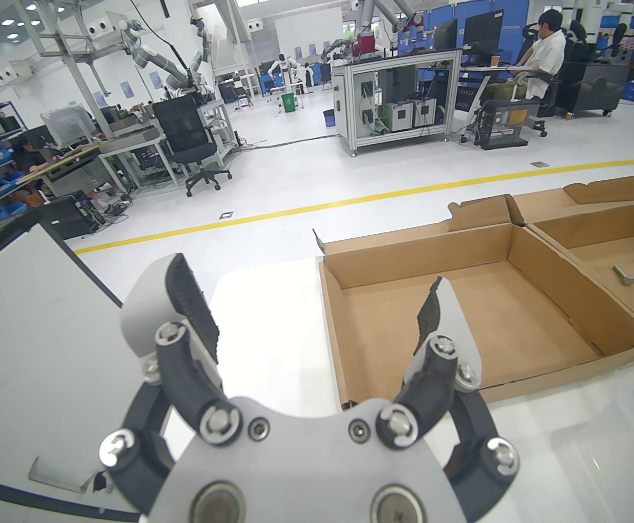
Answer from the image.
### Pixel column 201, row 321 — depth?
About 0.10 metres.

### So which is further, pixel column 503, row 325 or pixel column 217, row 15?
Pixel column 217, row 15.

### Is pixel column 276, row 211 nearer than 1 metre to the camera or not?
Nope.

